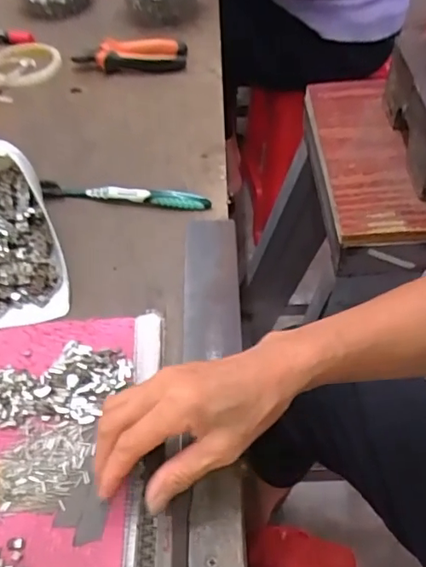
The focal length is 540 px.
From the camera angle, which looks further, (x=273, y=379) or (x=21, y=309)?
(x=21, y=309)

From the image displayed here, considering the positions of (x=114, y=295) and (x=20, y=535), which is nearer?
(x=20, y=535)

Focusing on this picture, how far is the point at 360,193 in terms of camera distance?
623 mm

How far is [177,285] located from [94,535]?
0.225 m

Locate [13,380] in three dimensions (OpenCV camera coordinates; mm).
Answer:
(-157, 78, 418)

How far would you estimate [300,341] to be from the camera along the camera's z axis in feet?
1.181

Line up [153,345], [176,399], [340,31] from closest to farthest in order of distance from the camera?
[176,399] → [153,345] → [340,31]

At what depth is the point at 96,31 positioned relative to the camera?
0.867 metres

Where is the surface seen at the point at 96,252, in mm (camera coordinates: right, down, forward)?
(-113, -27, 528)

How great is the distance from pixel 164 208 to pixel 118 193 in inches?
1.96

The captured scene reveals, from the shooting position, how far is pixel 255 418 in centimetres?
32.3

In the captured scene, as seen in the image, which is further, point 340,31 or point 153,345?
point 340,31

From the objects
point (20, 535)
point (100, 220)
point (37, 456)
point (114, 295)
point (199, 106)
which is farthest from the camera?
point (199, 106)

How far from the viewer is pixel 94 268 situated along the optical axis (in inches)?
20.08

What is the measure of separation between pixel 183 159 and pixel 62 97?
0.659 feet

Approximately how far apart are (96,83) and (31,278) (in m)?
0.358

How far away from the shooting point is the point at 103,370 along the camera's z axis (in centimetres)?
41.9

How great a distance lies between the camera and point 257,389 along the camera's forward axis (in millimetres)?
325

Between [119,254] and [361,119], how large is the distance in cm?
39.6

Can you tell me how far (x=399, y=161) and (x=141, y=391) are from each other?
45.7cm

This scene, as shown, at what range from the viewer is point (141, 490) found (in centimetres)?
35.1

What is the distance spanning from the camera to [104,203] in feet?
1.897

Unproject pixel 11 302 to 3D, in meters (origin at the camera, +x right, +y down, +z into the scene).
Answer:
(-0.179, 0.019, 0.479)
